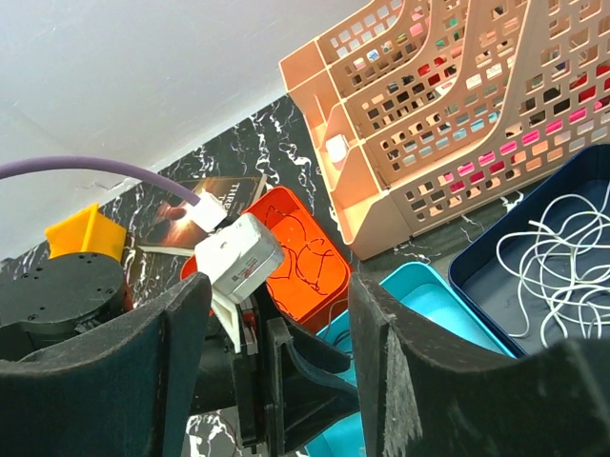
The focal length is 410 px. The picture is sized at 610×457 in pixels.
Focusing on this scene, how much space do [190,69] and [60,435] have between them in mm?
724

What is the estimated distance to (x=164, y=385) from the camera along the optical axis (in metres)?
0.094

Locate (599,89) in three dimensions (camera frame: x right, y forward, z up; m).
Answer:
(0.250, 0.352, 0.118)

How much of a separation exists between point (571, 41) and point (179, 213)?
56.7 centimetres

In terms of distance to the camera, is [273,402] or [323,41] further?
[323,41]

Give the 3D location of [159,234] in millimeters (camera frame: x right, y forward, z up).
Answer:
(-240, 678, -10)

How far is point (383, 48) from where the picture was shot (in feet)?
1.797

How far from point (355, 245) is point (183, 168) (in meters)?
0.446

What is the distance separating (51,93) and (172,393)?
0.757m

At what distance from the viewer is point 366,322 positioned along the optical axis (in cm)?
10.9

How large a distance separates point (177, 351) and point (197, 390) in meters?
0.165

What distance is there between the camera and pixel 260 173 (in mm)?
652

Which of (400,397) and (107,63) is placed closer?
(400,397)

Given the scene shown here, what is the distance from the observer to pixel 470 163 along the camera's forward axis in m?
0.405

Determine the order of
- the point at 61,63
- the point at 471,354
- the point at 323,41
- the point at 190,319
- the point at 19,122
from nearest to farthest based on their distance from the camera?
the point at 471,354 → the point at 190,319 → the point at 323,41 → the point at 61,63 → the point at 19,122

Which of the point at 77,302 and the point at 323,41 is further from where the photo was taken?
the point at 323,41

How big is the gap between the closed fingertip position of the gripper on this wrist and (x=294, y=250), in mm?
386

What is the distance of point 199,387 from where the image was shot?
252 millimetres

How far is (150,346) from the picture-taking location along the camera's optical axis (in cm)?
8.6

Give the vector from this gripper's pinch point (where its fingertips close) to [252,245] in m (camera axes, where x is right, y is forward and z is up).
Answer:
(-0.019, 0.076, 0.010)

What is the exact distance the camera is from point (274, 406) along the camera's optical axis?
0.825ft

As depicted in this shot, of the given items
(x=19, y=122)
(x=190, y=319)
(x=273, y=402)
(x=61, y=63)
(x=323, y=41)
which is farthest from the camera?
(x=19, y=122)

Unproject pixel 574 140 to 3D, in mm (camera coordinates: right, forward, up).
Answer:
(256, 395, 84)

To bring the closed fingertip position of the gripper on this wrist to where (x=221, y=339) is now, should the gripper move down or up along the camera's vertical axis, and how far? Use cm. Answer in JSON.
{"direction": "down", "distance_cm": 5.3}

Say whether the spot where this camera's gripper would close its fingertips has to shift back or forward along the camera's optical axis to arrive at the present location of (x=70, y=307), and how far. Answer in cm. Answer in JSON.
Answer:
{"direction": "forward", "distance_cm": 5.1}

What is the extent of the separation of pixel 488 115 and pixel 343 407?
13.80 inches

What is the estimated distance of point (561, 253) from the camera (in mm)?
372
